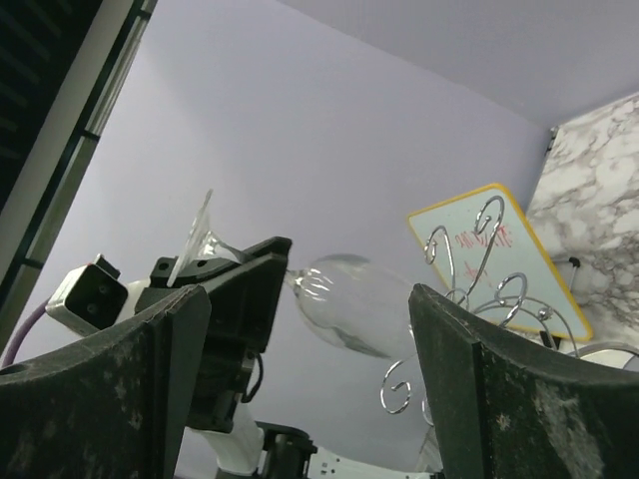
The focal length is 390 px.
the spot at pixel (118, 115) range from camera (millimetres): 807
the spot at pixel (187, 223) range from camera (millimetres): 826
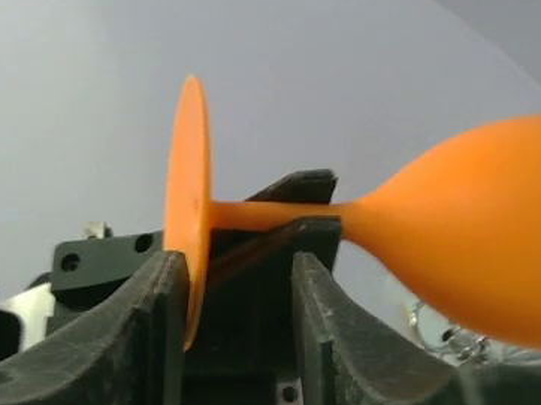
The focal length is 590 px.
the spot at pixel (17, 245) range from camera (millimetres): 772
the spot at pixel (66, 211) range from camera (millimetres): 787
